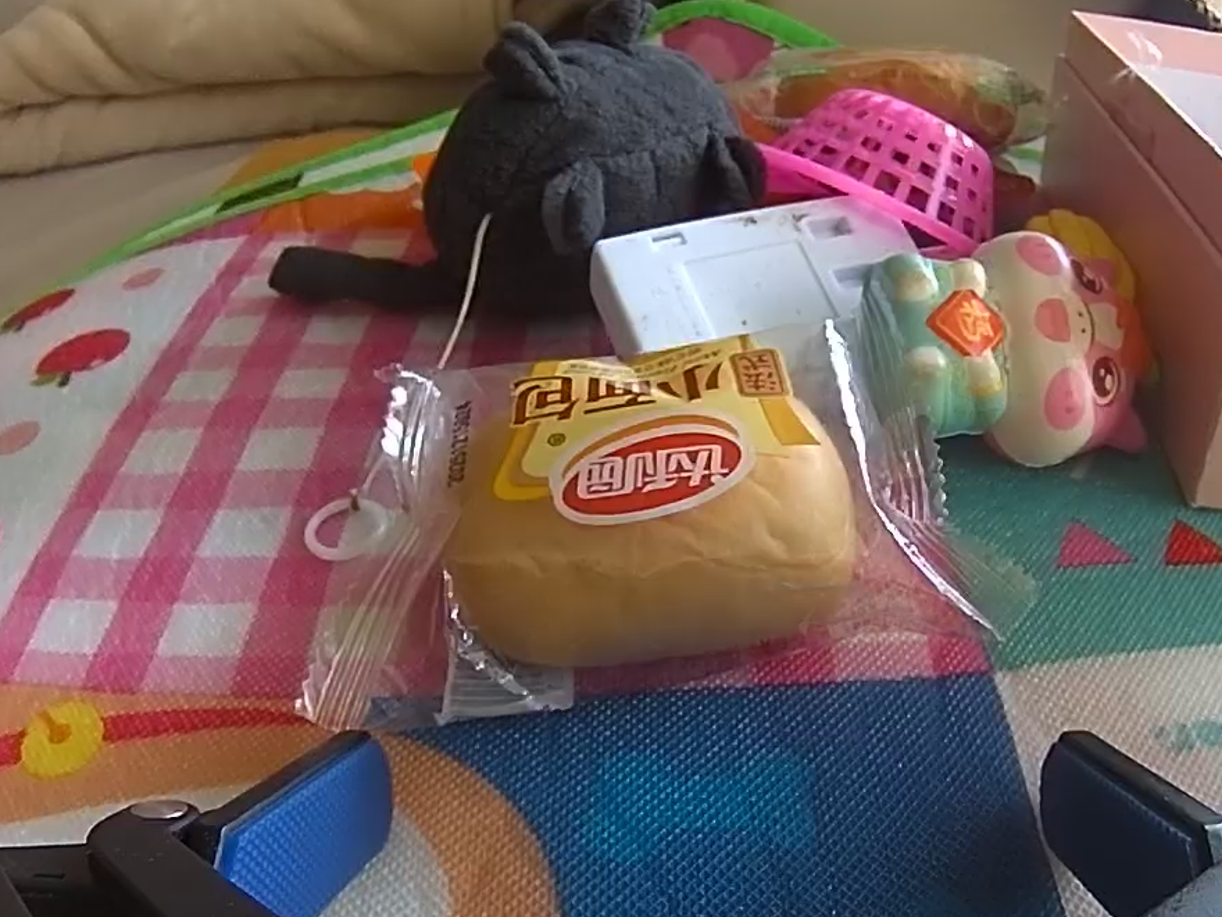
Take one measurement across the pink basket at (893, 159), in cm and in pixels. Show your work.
Real span ~ 5.8 cm
Edge pixels: (780, 132), (993, 197)
Apparent span = sqrt((993 - 780)**2 + (197 - 132)**2) = 223 px
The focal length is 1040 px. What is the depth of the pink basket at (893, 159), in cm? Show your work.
Distance = focal length * real span / apparent span = 1040 * 5.8 / 223 = 27.0 cm
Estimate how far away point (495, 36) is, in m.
0.564
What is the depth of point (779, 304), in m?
0.229
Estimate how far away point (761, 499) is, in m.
0.156
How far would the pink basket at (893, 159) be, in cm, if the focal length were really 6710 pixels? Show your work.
Distance = focal length * real span / apparent span = 6710 * 5.8 / 223 = 174.5 cm
